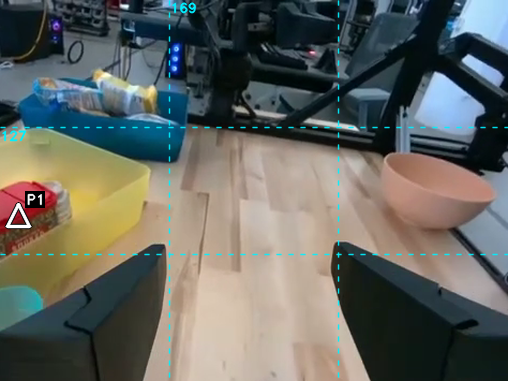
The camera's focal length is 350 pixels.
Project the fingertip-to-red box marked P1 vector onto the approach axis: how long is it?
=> Around 15.1 cm
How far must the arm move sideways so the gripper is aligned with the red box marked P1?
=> Left: 16.7 cm
